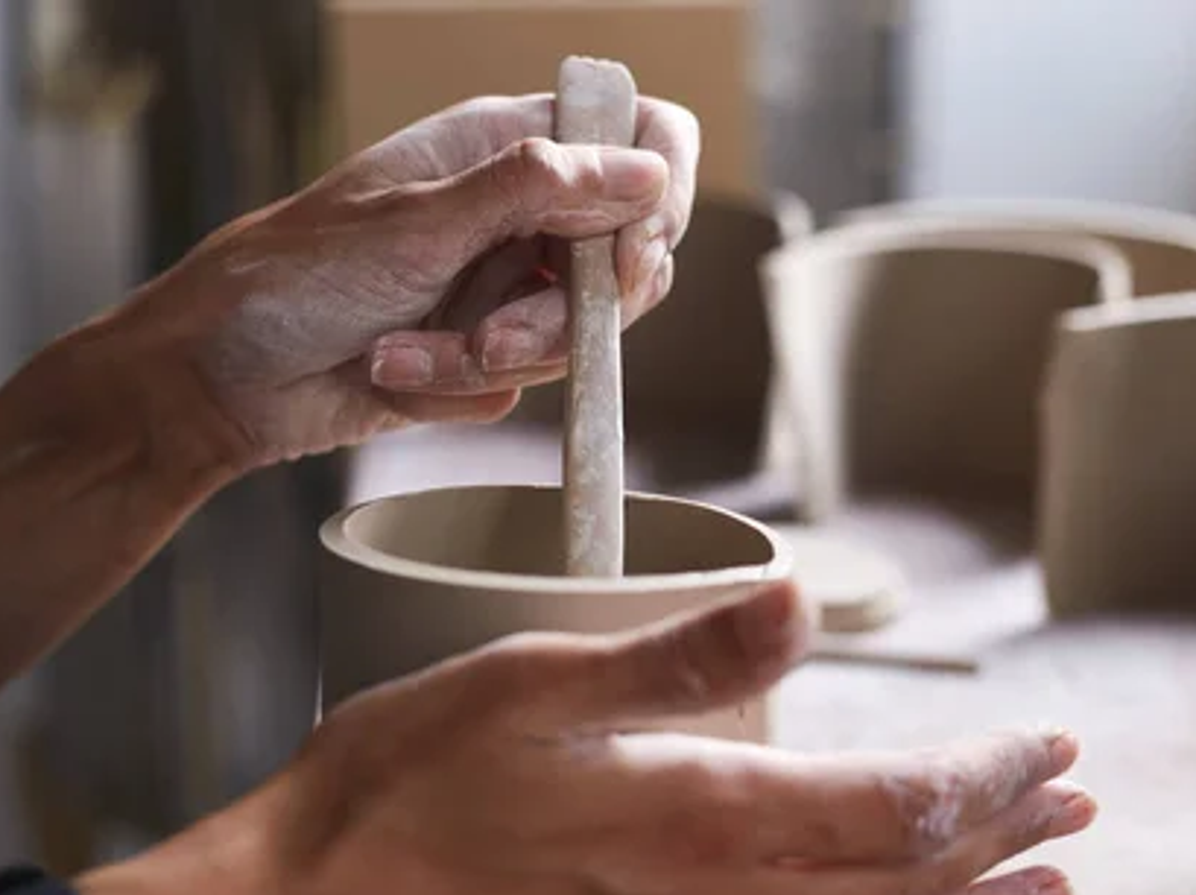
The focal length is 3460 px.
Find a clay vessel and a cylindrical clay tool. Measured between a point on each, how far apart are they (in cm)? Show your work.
Clay vessel: pixel (516, 580), depth ≈ 69.8 cm
Cylindrical clay tool: pixel (598, 331), depth ≈ 76.0 cm
Gap across the image ≈ 5.7 cm
Depth gap = 76.0 - 69.8 = 6.2 cm
Distance = √(gap across the image² + depth gap²) = √(5.7² + 6.2²) = 8.4 cm
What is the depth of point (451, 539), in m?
0.763
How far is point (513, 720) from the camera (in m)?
0.649
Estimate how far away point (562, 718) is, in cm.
64.9
